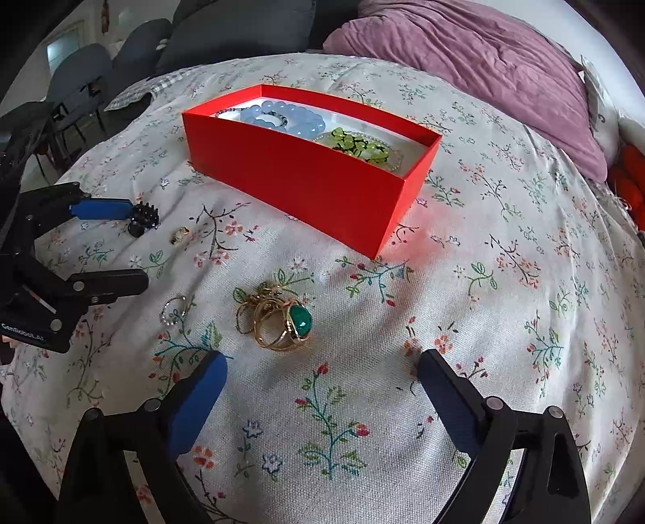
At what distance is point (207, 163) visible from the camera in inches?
6.56

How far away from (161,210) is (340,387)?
0.17 metres

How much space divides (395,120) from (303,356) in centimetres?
17.2

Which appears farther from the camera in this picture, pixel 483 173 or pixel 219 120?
pixel 483 173

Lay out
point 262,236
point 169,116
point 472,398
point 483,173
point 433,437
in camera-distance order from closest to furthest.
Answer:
point 472,398
point 433,437
point 262,236
point 483,173
point 169,116

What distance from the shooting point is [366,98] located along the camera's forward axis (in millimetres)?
260

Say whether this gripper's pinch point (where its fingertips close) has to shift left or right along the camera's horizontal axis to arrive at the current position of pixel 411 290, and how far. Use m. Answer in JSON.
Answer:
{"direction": "right", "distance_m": 0.046}

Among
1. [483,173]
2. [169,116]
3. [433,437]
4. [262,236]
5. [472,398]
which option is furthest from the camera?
[169,116]

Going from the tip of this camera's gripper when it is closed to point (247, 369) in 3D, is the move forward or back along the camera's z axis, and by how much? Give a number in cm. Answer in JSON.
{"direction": "back", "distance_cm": 2.1}

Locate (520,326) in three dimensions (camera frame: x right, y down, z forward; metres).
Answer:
(0.122, 0.026, 0.117)

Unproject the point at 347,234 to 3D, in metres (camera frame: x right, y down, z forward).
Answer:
(0.014, -0.028, 0.140)

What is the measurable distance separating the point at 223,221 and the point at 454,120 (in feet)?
1.05

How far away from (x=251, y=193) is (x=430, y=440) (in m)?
0.18

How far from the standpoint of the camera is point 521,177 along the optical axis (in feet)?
0.69

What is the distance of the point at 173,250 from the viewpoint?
0.14 m

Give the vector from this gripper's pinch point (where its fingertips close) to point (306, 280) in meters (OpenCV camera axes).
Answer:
(-0.010, -0.038, 0.003)

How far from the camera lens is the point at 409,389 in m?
0.10

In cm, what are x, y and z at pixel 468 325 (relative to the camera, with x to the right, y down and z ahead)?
(7.8, 2.3, 11.7)

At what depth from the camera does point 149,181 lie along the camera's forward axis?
0.558 feet

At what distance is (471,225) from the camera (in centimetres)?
16.3

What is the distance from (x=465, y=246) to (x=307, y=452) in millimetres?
156

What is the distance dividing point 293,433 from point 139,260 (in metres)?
0.14

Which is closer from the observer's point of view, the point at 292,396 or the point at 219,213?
the point at 292,396

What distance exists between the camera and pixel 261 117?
0.558 ft

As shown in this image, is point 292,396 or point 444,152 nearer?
point 292,396

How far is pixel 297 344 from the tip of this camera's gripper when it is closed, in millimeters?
22

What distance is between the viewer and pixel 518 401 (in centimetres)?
9.5
